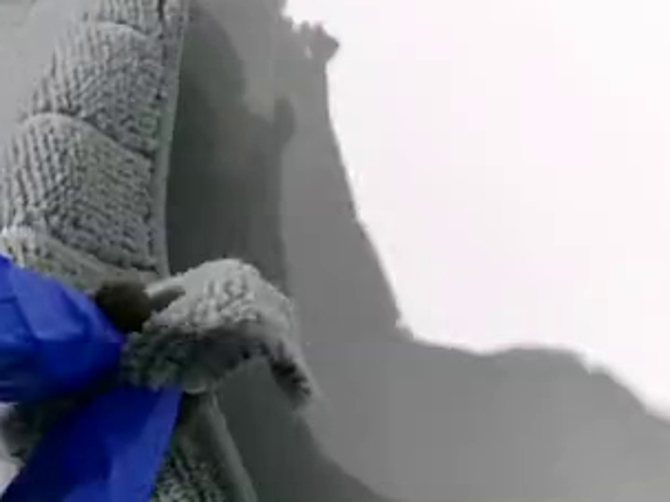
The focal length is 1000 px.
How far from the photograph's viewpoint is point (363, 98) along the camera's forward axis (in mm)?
173

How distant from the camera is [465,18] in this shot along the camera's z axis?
161 millimetres

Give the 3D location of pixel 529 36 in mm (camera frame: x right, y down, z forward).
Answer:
(29, -33, 156)

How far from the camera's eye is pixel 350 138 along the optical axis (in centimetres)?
17.6

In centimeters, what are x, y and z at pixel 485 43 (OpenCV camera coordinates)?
(2.3, -3.2, 16.0)

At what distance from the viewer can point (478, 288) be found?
0.543 ft

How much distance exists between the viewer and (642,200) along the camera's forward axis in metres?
0.150

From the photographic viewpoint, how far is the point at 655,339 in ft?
0.496

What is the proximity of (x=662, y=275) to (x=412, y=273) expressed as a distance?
41 mm

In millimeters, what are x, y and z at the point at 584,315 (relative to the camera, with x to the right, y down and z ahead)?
(38, 10, 156)

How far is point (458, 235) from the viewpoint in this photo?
0.166 meters

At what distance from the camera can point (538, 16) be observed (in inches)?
6.09

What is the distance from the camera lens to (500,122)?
0.160 meters
